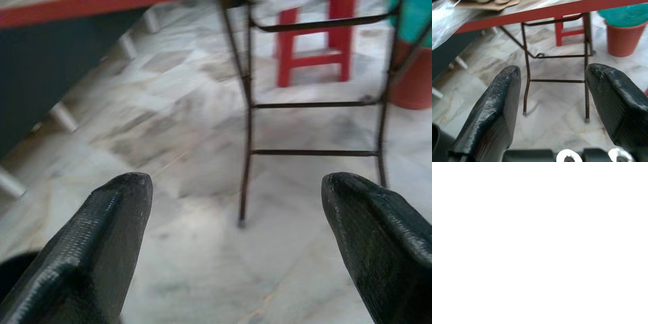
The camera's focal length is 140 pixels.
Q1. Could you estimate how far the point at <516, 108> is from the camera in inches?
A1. About 3.0 inches from the camera.

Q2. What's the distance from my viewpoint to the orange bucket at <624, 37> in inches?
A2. I'd estimate 35.8 inches.

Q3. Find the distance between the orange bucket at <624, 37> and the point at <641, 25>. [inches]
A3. It comes to 4.1 inches.

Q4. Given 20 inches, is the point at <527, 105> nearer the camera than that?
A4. No

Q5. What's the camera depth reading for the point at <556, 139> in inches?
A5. Close to 33.0 inches.

